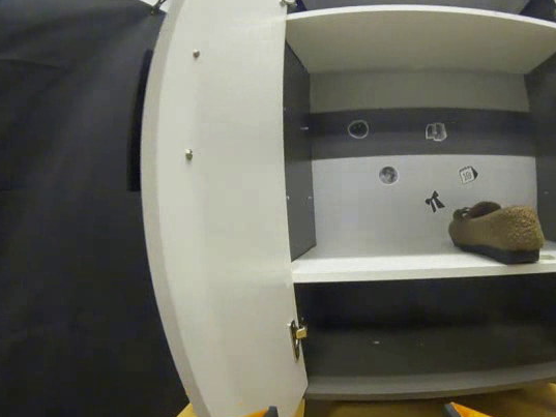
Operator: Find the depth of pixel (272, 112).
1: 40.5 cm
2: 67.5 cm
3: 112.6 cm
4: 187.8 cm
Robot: 1
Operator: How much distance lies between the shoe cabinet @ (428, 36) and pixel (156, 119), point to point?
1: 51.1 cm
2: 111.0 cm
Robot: 1
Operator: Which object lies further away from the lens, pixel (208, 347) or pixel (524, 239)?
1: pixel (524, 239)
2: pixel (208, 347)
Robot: 1
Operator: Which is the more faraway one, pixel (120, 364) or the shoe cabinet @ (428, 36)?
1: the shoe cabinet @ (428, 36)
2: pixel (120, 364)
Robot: 2
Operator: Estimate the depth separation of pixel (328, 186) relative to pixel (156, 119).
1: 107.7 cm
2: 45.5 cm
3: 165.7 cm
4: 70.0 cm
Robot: 2
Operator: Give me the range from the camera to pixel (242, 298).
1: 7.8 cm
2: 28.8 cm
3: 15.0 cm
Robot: 2
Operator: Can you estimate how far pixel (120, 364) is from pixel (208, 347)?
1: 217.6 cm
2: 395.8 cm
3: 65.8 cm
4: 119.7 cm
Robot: 3
